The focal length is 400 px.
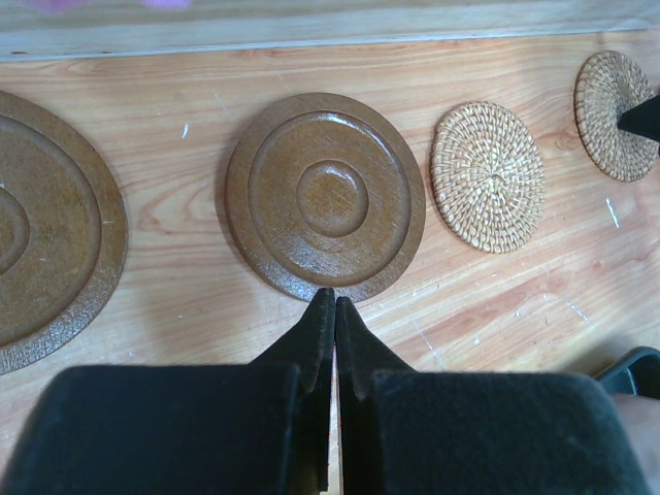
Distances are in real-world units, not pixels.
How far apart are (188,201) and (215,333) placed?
0.205 feet

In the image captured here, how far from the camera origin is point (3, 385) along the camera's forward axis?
0.505 ft

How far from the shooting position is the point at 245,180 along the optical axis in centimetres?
19.0

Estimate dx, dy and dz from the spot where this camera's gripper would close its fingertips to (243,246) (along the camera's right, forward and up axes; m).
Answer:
(-0.042, 0.038, 0.020)

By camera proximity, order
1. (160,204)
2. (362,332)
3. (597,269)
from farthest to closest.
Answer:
1. (597,269)
2. (160,204)
3. (362,332)

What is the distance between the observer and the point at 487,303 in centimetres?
25.8

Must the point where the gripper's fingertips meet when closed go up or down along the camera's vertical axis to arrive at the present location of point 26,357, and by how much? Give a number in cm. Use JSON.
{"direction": "down", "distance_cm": 2.2}

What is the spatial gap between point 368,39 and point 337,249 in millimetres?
123

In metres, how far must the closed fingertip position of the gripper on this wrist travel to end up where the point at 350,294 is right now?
0.056

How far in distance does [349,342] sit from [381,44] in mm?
204

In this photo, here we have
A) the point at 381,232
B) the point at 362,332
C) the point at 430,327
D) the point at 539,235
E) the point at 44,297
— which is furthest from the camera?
the point at 539,235

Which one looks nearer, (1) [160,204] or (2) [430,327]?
(1) [160,204]

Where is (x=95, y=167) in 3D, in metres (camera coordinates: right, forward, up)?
(-0.098, 0.162, 0.034)

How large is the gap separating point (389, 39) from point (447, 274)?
144mm

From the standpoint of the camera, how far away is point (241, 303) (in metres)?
0.194

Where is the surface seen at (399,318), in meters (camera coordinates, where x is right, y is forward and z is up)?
(0.036, 0.230, -0.038)

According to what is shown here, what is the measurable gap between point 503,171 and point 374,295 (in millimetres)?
129

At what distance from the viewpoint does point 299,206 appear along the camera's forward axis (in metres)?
0.201

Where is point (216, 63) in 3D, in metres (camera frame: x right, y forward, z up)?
(-0.059, 0.195, 0.092)

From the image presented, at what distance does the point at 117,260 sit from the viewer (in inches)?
6.46

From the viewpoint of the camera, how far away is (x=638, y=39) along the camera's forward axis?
349 millimetres

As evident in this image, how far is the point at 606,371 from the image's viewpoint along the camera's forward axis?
0.892ft

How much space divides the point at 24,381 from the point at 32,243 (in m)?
0.054

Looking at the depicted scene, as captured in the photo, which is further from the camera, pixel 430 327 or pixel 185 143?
pixel 430 327

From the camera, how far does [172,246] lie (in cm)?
18.2

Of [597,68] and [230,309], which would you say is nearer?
[230,309]

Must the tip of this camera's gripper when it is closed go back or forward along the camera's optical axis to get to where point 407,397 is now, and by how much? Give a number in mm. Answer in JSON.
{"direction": "back", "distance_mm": 117}
